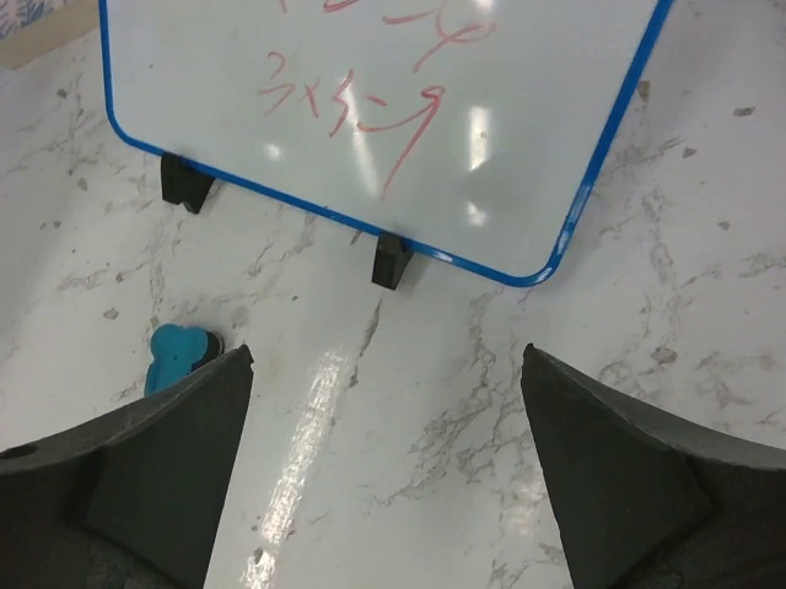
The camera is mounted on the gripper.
What distance is the eraser at 176,354 from the camera at in centimeters? Close to 28.2 cm.
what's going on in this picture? a whiteboard with a blue edge and red handwriting lies on a white marble-patterned surface, with a blue and black object nearby and two dark gripper fingers in front.
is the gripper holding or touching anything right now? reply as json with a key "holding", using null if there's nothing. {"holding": null}
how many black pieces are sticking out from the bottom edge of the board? there are two black pieces along the bottom edge.
